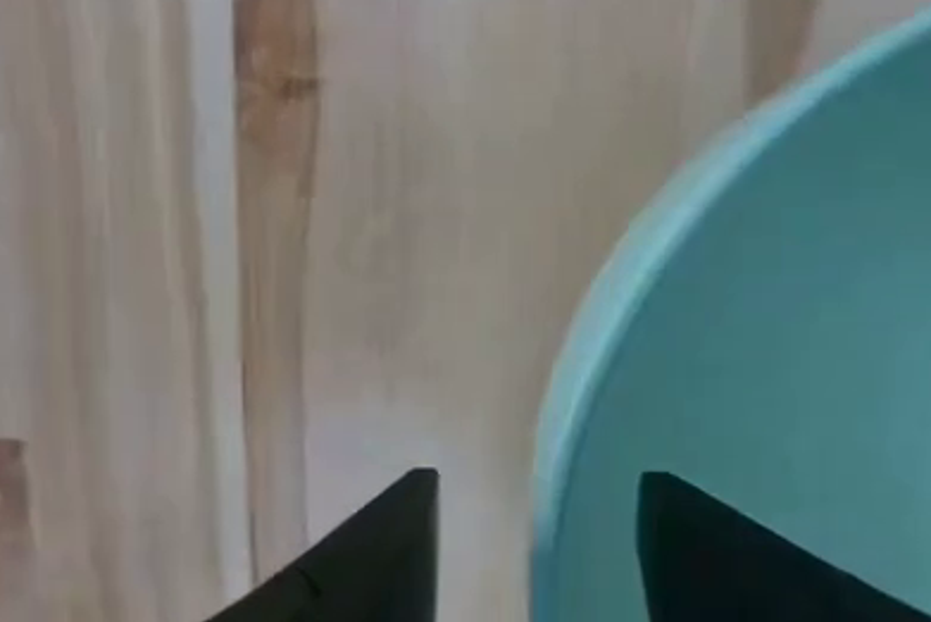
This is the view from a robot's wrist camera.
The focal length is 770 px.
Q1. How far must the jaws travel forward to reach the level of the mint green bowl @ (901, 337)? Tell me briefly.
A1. It's 5.6 cm.

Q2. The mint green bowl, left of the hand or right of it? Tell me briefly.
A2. Right, as far as I can tell.

